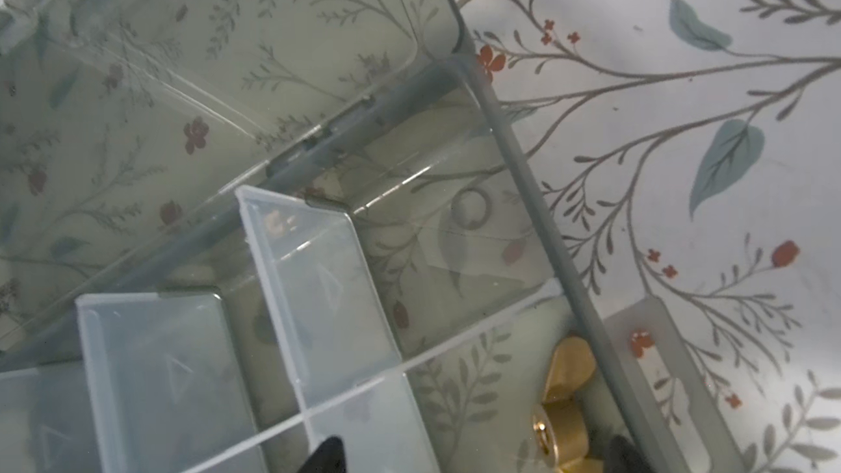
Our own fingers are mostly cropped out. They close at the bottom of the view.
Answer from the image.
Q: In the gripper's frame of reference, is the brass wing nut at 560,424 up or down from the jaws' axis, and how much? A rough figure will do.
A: 1in down
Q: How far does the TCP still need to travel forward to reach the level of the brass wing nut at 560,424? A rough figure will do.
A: 1in
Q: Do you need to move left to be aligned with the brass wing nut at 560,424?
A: no
